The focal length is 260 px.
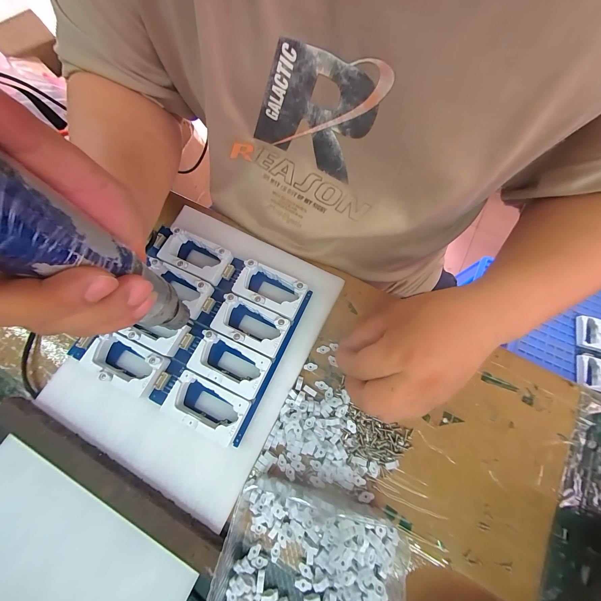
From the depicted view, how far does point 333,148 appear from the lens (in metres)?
0.223

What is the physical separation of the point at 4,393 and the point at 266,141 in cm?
36.1

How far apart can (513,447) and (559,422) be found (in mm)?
53

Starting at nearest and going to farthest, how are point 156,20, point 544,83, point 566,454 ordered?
point 544,83 < point 156,20 < point 566,454

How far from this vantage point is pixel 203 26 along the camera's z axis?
0.171 meters

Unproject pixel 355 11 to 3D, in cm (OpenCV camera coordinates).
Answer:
(3.2, -16.9, 15.1)

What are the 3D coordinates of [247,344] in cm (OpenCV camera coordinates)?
(-5.0, 4.2, 24.1)

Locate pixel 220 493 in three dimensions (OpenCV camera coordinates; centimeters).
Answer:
(-6.8, 16.4, 21.8)

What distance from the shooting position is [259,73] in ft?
0.625

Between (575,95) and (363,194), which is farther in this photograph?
(363,194)

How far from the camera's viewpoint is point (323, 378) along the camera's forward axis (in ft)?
0.853

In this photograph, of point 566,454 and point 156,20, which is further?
point 566,454

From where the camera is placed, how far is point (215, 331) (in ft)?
0.803

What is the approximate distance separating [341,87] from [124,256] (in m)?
0.187

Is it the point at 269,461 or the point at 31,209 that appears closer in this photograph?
the point at 31,209

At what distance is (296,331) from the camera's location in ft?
0.859

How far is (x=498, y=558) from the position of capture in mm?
212

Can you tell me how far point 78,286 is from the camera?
0.114 meters

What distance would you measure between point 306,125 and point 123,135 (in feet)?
0.518

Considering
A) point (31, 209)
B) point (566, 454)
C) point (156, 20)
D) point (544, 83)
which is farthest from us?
point (566, 454)

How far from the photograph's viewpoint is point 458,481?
231mm

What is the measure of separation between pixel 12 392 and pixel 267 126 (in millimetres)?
361

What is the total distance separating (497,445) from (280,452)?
0.666 ft
